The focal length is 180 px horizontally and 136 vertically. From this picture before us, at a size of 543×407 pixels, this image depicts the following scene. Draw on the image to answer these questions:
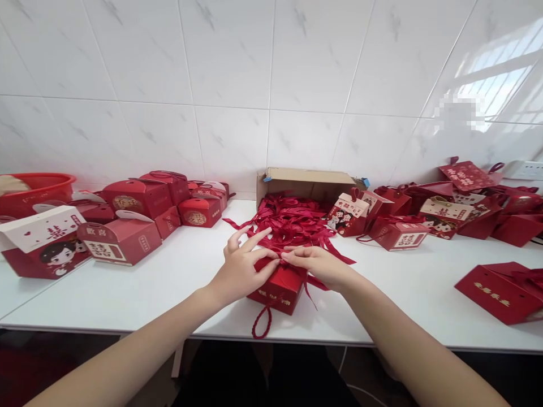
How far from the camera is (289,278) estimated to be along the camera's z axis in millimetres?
280

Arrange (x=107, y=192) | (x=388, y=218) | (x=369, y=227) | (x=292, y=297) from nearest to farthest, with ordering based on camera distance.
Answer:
(x=292, y=297)
(x=107, y=192)
(x=388, y=218)
(x=369, y=227)

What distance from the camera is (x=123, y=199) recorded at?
16.35 inches

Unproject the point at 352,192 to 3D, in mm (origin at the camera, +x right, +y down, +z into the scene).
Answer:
(243, -45, 525)

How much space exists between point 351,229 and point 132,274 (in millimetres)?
558

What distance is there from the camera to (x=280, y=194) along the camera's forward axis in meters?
0.74

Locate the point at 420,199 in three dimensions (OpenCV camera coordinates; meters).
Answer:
(0.623, -0.024, 0.727)

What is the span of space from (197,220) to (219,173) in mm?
305

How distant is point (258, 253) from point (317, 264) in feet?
0.30

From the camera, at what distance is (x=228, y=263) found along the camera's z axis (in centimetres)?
27.0

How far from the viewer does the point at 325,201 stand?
0.76 metres

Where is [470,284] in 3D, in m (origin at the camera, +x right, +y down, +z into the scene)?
(0.400, 0.217, 0.345)

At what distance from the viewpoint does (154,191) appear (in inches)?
17.21

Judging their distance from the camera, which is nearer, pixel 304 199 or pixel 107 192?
pixel 107 192

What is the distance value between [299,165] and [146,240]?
1.909 ft

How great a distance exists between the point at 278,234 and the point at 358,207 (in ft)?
0.84

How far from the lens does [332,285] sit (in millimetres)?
251

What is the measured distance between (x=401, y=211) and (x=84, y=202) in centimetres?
93.1

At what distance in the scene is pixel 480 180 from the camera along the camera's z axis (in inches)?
24.25

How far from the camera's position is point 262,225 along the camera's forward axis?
548 mm

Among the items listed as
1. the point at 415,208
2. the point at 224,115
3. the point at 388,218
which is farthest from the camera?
the point at 415,208

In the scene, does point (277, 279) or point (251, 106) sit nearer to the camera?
point (277, 279)

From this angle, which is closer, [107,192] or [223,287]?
[223,287]
